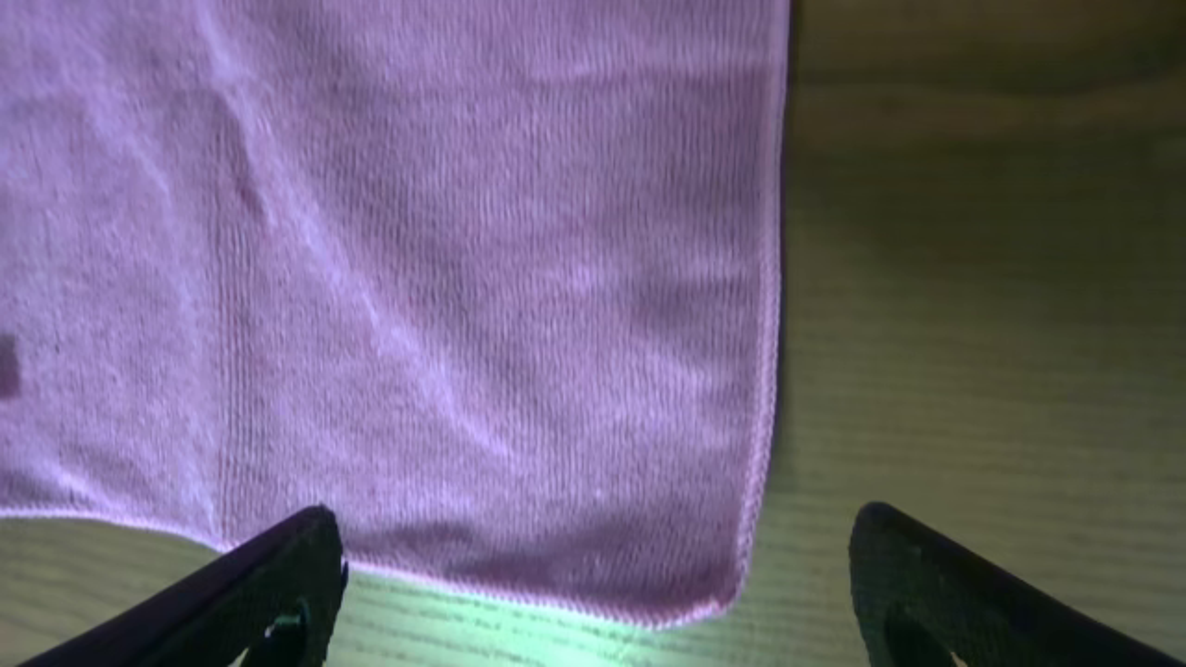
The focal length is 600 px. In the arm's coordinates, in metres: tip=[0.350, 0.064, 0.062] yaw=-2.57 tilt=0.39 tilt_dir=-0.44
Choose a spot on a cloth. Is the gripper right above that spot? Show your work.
Cloth: pixel (390, 221)
Going straight down, the gripper lands at: (643, 435)
Gap right in the picture ≈ -0.072 m
Gap up in the picture ≈ 0.058 m
Picture right, in the arm's axes = (cos(yaw), sin(yaw)) = (cos(-2.57), sin(-2.57)) = (-0.841, -0.541)
Picture up, in the arm's axes = (-sin(yaw), cos(yaw)) = (0.541, -0.841)
Move = gap right × picture right + gap up × picture up = -0.072 × (-0.841, -0.541) + 0.058 × (0.541, -0.841) = (0.092, -0.010) m
Goal = tip + move = (0.350, 0.064) + (0.092, -0.010) = (0.442, 0.054) m
Distance to move = √(0.092² + (-0.010)²) = 0.093 m
Lined up (within 0.02 m)? 0.093 ≥ 0.02, so no
